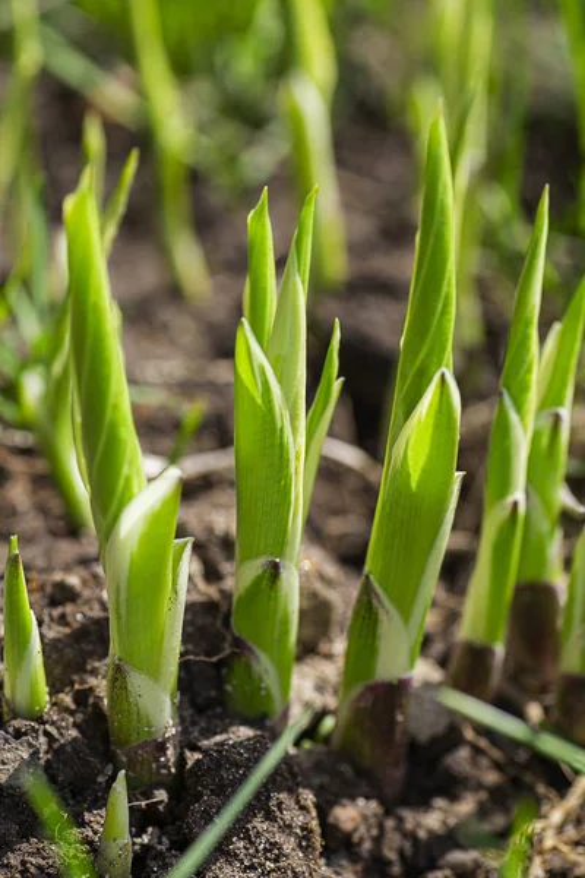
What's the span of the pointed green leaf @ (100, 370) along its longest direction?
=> 2.7 in
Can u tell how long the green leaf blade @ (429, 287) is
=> 2.6 in
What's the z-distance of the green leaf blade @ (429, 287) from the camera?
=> 12.4 in
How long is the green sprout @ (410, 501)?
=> 5.7 in
